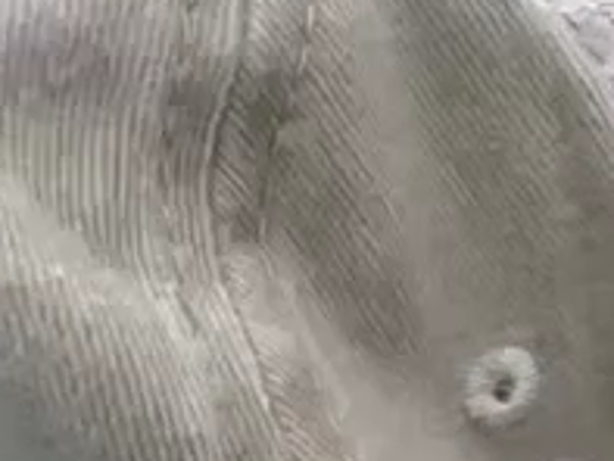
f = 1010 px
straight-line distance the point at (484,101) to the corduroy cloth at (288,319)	3 cm.
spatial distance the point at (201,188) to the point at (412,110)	2 cm.
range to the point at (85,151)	9 cm.
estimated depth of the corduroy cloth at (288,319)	9 cm.
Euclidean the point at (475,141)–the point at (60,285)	4 cm.
